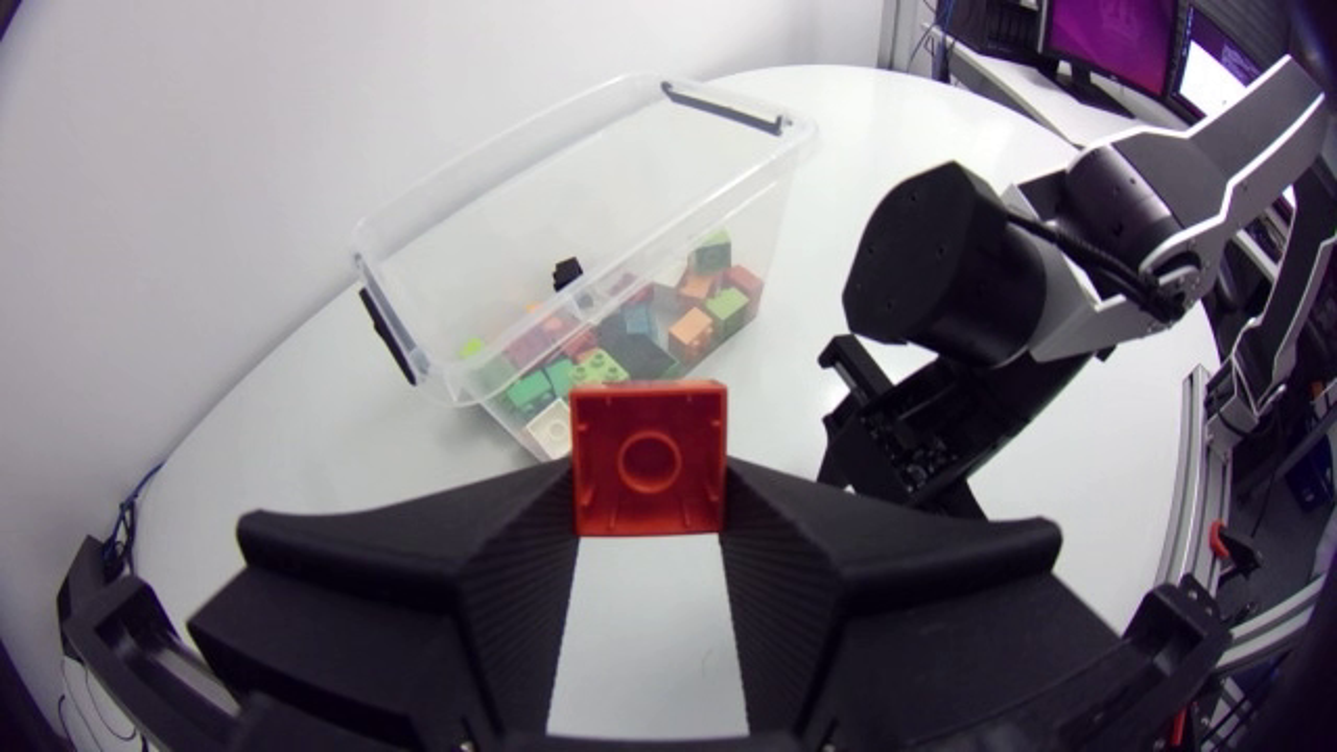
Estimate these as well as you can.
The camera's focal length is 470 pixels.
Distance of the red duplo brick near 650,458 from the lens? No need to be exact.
approximately 4 inches
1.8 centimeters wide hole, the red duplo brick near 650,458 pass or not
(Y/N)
N
